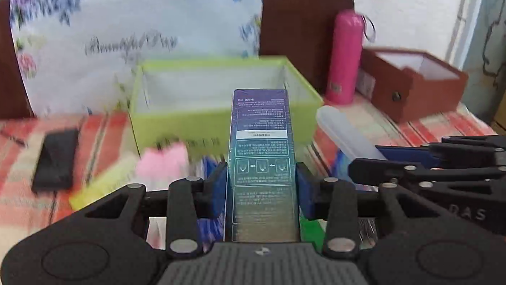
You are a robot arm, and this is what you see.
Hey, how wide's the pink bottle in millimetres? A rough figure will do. 61 millimetres
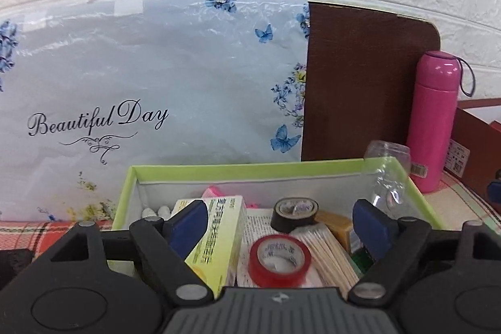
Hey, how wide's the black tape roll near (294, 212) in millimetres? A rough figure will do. 38 millimetres
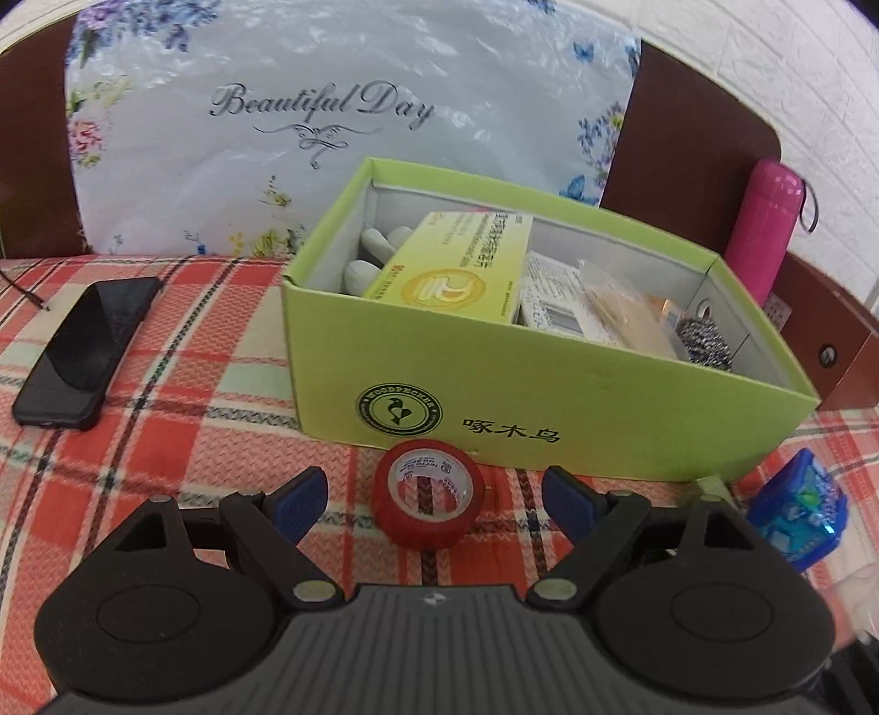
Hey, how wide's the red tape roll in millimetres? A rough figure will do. 45 millimetres
